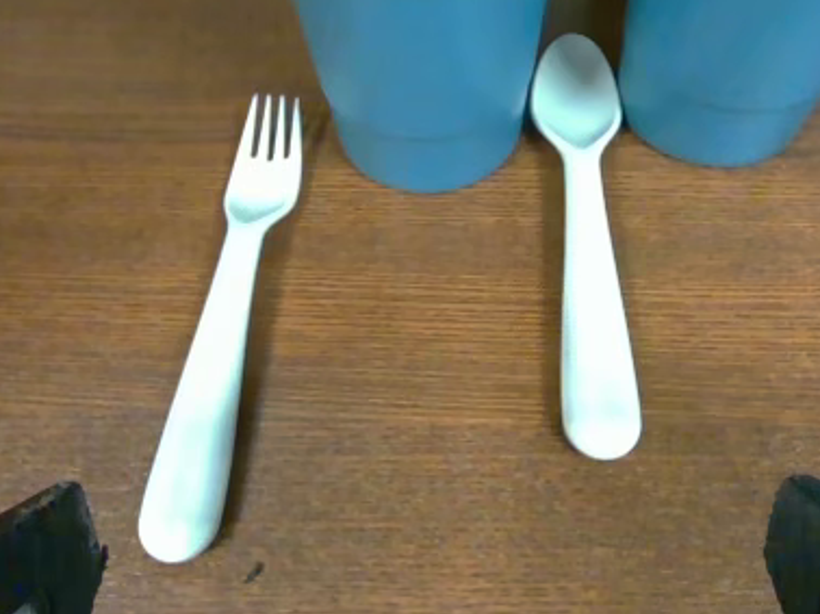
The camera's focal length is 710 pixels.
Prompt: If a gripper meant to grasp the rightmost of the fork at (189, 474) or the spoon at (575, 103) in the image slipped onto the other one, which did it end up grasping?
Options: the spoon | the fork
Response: the fork

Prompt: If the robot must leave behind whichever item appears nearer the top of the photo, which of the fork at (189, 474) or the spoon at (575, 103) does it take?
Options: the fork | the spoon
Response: the fork

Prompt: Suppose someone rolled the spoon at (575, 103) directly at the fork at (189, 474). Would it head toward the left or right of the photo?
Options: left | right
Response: left

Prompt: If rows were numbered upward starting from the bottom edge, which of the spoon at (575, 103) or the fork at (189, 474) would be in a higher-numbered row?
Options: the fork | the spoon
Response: the spoon

